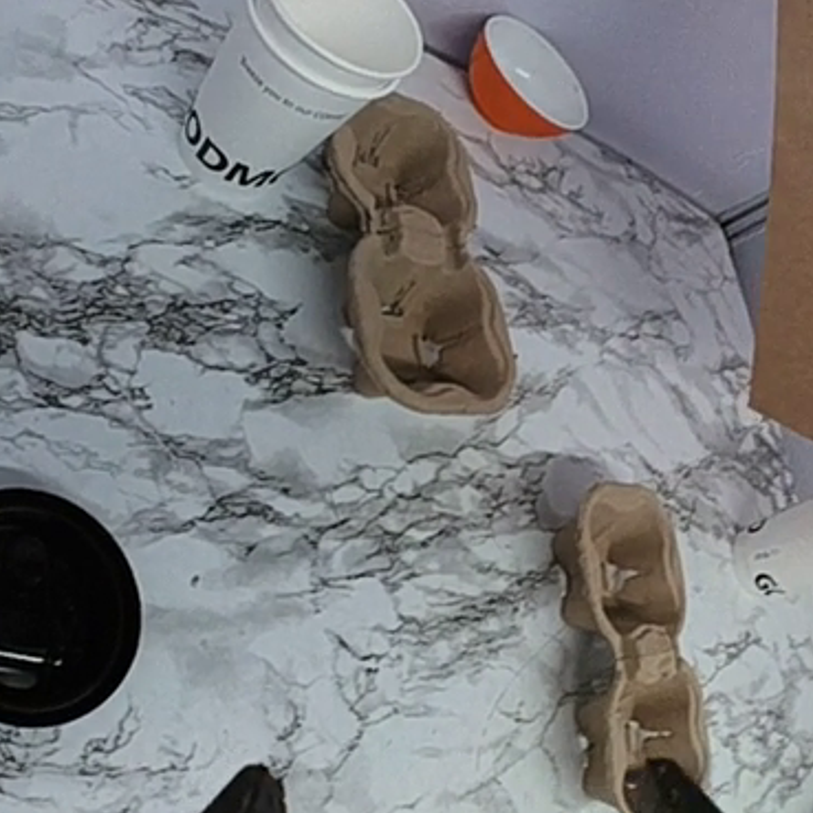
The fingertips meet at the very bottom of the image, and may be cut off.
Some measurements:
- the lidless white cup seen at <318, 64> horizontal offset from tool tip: 0.060 m left
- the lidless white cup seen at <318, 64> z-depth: 0.297 m
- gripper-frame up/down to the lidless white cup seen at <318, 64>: 0.100 m up
